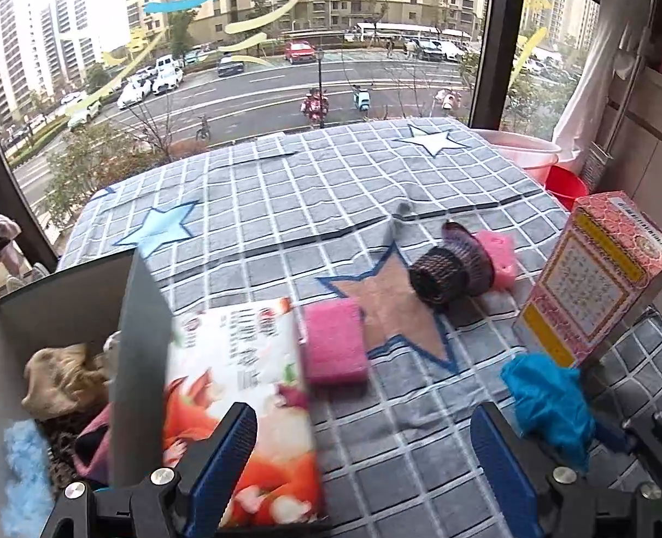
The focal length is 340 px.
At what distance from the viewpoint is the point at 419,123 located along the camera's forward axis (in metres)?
0.602

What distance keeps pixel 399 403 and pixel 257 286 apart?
6.99 inches

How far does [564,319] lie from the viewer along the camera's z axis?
209 mm

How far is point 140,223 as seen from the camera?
1.410 feet

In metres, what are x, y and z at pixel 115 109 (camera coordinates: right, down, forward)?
(-0.643, -0.500, 0.773)

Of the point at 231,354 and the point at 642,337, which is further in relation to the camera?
the point at 642,337

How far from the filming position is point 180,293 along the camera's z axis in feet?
1.074

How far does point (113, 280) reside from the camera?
0.243m

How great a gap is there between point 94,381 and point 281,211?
0.939 feet

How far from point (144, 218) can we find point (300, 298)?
0.295 metres

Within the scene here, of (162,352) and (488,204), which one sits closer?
(162,352)

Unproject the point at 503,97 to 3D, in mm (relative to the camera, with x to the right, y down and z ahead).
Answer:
(577, -633, 970)

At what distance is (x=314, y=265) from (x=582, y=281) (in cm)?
24.8

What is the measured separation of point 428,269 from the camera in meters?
0.270

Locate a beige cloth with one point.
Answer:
[63,378]

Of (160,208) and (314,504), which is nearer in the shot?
(314,504)

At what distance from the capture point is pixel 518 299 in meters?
0.300

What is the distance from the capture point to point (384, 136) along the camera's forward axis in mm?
559
